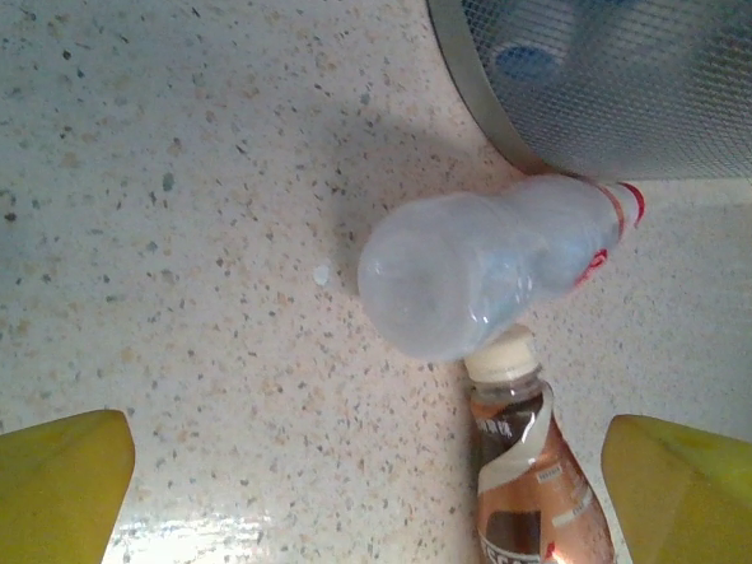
fingers -> the copper-brown bottle at 541,514: lateral, vertical, depth in centimeters? Answer: right 7.4; down 11.6; forward 6.9
Check whether the end effector's approach axis comes within 4.5 cm of the cream cap at 507,360. Answer: no
How far does the hand need to go straight ahead to be even with the cream cap at 507,360 in centimeters? Leave out the unit. Answer: 10.2
